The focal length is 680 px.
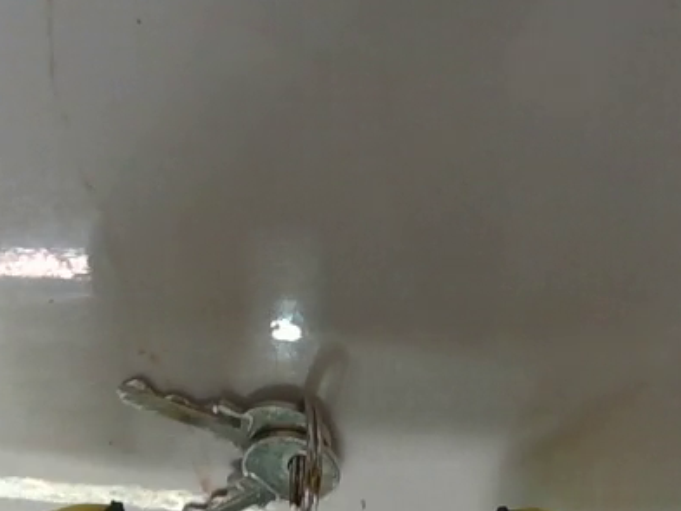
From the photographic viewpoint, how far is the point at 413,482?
0.319 ft

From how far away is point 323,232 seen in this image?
0.081 metres

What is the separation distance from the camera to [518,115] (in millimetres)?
74

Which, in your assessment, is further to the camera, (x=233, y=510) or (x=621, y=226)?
(x=233, y=510)

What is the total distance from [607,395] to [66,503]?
83 mm

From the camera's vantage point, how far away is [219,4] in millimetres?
71

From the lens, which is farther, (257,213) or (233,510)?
(233,510)

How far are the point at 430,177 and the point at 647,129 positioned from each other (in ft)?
0.075

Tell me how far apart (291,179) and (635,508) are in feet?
0.222

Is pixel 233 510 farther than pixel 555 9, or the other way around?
pixel 233 510

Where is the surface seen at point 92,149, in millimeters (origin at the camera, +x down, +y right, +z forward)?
(-12, -29, 78)

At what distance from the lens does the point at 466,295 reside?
0.084 m

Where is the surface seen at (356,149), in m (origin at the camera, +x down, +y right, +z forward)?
(-0.012, 0.002, 0.077)

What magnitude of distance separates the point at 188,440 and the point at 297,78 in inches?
2.14

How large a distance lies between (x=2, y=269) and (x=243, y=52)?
4.3 centimetres

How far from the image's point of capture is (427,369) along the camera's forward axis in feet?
0.291

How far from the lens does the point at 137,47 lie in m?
0.073

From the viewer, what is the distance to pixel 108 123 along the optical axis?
0.253 ft

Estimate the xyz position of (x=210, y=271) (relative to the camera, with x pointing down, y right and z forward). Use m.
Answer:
(0.002, -0.016, 0.084)

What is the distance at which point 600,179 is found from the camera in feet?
0.251

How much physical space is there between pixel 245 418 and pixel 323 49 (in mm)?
51
